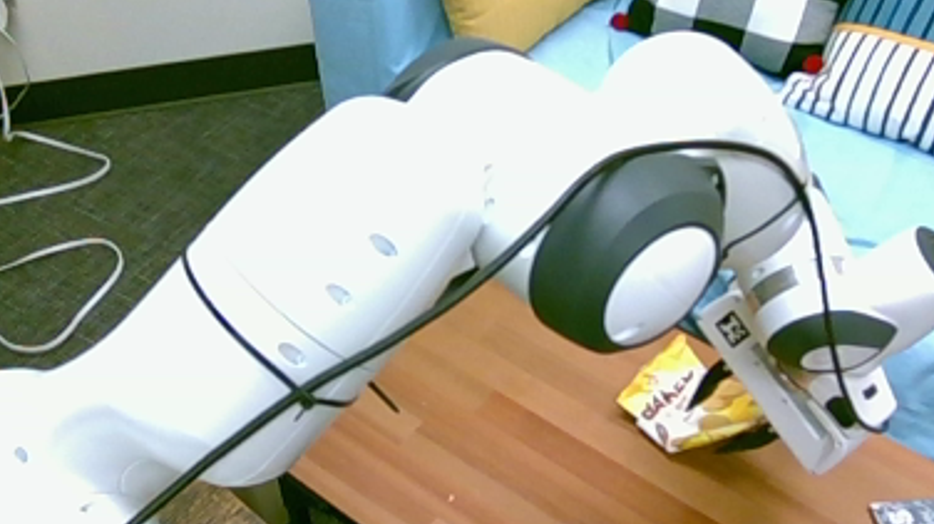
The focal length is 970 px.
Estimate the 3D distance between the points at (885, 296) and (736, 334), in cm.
21.0
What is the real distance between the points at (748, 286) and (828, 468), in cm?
23.0
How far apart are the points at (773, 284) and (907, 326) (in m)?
0.12
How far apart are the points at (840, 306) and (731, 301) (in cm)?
20.4
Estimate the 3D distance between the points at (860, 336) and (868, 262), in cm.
6.2
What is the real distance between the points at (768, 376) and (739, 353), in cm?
3.8
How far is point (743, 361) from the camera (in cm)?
97.6
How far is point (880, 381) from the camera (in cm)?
90.2
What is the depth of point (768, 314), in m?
0.79
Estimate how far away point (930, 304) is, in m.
0.78
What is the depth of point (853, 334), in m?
0.77
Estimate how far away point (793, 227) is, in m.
0.60
